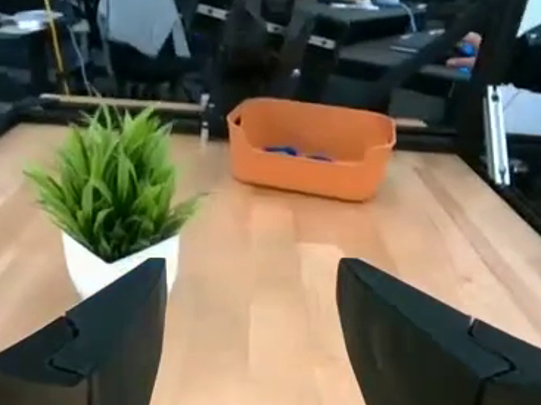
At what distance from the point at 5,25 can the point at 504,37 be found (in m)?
2.172

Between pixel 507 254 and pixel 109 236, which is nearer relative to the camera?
pixel 109 236

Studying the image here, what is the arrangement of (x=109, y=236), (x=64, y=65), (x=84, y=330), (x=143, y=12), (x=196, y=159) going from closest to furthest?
(x=84, y=330)
(x=109, y=236)
(x=196, y=159)
(x=64, y=65)
(x=143, y=12)

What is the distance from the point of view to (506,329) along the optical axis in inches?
16.39

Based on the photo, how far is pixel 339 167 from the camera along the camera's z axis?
575mm

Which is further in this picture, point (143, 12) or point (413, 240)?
point (143, 12)

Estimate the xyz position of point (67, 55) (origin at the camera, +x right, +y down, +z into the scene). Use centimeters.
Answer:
(-103.2, -74.9, 230.2)

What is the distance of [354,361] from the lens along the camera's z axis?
0.099m

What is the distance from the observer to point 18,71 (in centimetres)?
231.8

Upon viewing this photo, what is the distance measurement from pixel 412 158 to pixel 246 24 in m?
0.359

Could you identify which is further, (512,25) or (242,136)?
(512,25)

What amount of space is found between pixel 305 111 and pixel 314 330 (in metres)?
0.384

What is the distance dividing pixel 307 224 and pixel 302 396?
0.778 ft

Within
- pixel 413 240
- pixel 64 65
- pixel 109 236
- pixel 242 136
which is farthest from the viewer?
pixel 64 65

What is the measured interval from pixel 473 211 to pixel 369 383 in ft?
1.873

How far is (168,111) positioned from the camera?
0.807m

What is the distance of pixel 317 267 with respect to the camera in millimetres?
464

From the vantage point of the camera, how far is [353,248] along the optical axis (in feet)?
1.650

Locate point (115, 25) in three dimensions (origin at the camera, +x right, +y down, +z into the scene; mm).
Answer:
(-853, -975, 2529)

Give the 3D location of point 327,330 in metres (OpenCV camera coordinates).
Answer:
(0.044, 0.102, 0.387)

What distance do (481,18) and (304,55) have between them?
0.984ft

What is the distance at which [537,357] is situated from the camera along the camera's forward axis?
67 mm

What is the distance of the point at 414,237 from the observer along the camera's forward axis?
0.537 meters
